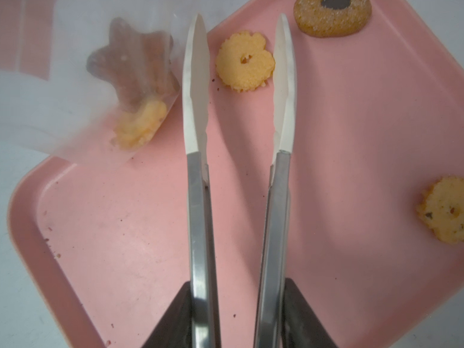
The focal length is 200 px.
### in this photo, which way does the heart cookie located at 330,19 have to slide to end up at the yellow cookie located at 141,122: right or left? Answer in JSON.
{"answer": "left"}

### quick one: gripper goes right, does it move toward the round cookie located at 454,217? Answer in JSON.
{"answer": true}

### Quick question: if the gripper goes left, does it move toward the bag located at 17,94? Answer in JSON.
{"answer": true}

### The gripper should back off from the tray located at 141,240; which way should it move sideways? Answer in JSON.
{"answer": "right"}

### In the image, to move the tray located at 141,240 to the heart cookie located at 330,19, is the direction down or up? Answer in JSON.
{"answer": "up"}

